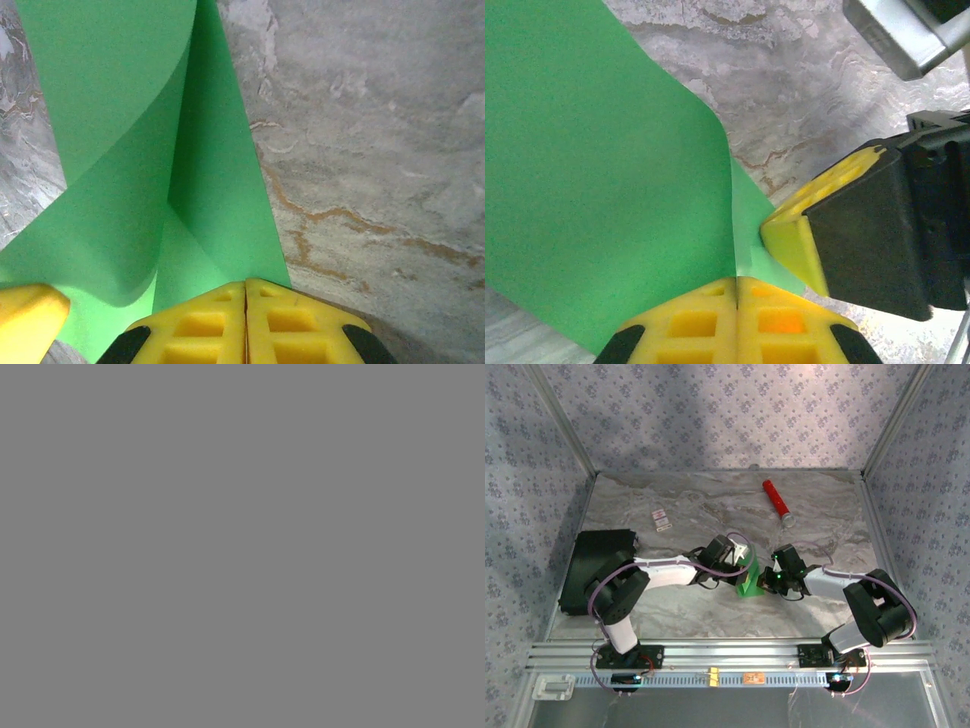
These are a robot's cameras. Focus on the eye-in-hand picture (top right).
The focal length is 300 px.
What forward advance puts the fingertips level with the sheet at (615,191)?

about 3.4 centimeters

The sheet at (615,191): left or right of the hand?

left

